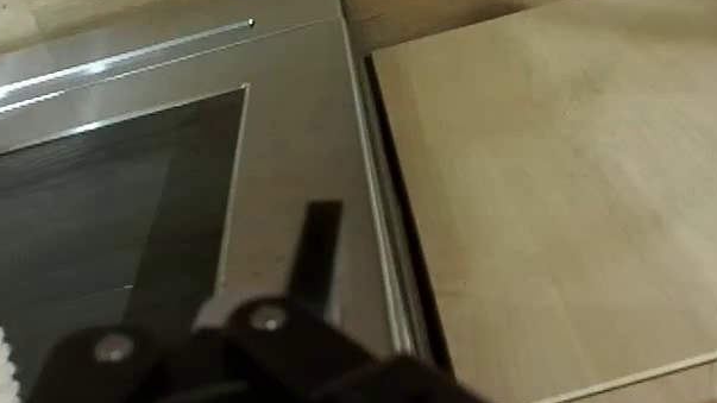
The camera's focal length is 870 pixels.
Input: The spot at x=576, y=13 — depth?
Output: 0.940 metres
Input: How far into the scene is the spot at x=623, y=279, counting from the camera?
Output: 0.492 metres
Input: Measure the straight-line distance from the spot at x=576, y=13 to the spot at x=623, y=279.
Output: 0.522 metres
